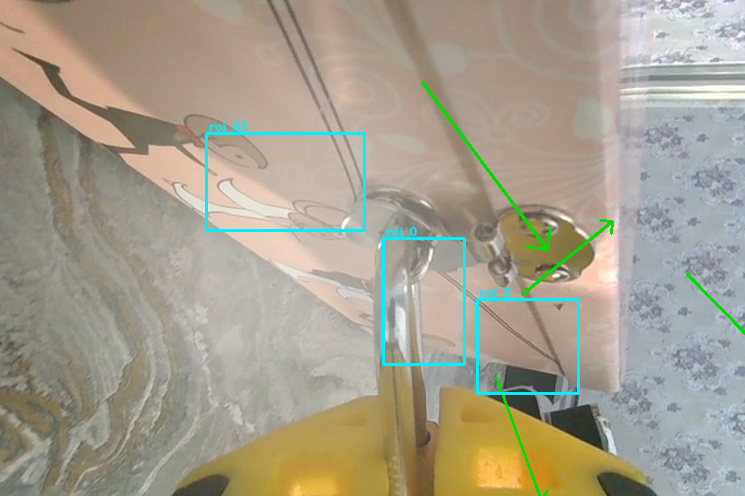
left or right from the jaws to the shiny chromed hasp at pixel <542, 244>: right
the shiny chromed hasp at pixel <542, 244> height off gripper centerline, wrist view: up by 41 millimetres
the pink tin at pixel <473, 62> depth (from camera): 44 millimetres
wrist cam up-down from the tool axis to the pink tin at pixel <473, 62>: up by 66 millimetres
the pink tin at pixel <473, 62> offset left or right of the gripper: right by 5 millimetres
